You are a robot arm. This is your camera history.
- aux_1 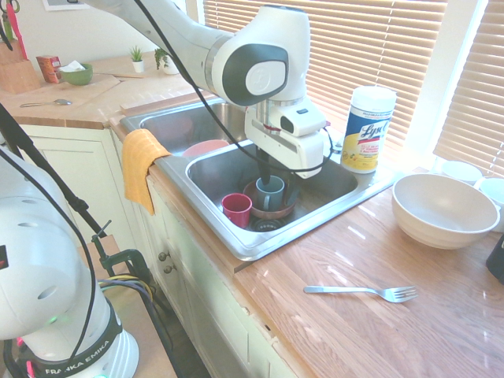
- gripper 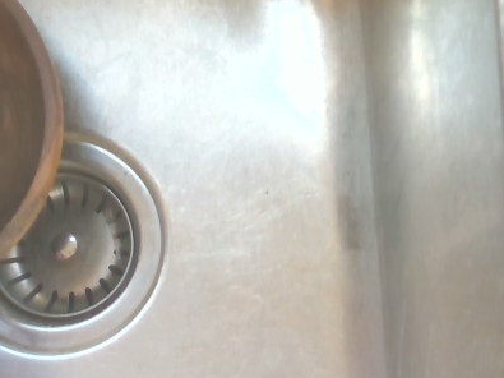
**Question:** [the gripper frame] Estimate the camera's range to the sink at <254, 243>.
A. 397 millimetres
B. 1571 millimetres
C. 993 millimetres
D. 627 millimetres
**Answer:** A

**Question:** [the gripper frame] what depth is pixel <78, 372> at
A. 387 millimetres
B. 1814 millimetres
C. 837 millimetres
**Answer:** A

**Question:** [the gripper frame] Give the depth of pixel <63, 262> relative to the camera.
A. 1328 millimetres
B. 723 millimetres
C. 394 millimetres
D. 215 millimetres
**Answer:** C

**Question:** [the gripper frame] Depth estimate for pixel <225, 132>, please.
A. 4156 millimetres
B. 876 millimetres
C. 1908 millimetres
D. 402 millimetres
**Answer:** D

